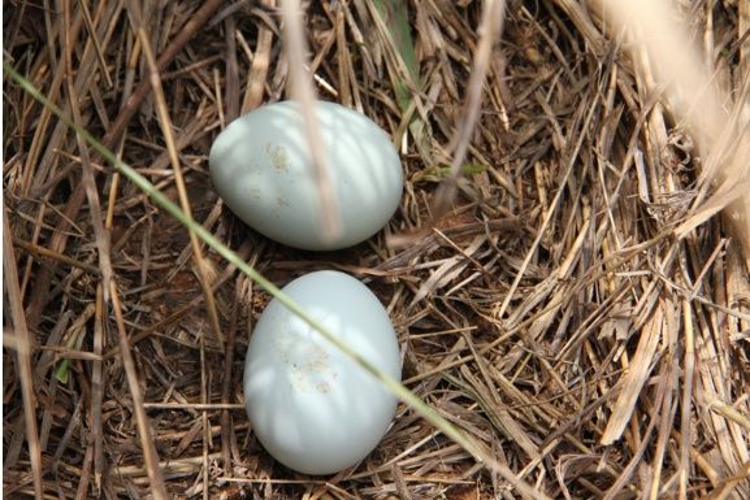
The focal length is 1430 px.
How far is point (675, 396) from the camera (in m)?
0.399
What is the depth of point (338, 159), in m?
0.397
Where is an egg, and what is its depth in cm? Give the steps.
Location: (320, 377)
Edges: (307, 473), (333, 273)
Size in pixels = sqrt((333 - 307)^2 + (473 - 273)^2) = 202 px
Physical size: about 5.4 cm
Depth = focal length * physical size / size in pixels = 1430 * 5.4 / 202 = 38.2 cm
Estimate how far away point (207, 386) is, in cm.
41.2
